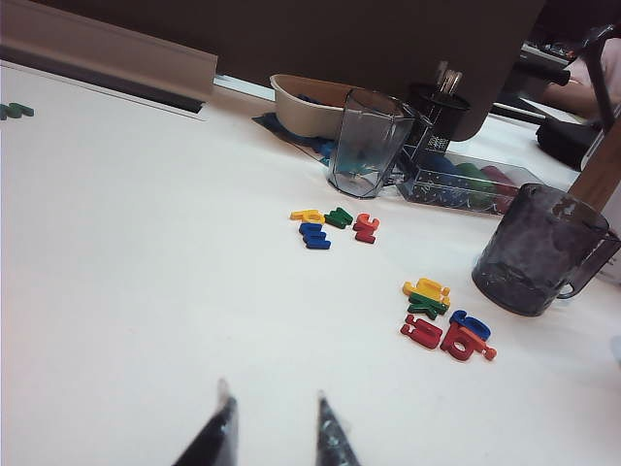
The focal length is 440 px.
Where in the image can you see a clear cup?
[366, 144]

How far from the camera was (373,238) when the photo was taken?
0.43 m

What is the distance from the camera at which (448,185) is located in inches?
21.02

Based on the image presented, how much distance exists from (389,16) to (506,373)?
491mm

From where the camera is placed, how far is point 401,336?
1.087 ft

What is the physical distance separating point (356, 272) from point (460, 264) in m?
0.13

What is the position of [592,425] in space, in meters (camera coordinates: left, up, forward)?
(-0.195, -0.137, 0.312)

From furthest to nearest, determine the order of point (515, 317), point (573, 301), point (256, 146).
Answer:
point (256, 146), point (573, 301), point (515, 317)

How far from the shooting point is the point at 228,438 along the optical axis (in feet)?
0.28

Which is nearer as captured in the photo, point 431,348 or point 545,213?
point 431,348

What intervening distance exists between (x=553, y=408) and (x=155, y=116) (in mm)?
494

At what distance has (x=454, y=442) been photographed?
268mm

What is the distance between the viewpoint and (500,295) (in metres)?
0.40

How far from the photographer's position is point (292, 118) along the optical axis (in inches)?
21.91

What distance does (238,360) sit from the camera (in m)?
0.27

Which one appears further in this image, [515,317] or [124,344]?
[515,317]

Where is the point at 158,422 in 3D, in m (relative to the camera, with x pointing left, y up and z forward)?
(0.080, -0.098, 0.227)

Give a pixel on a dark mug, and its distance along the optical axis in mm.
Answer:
(539, 249), 369 mm

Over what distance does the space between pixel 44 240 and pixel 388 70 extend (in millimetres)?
513
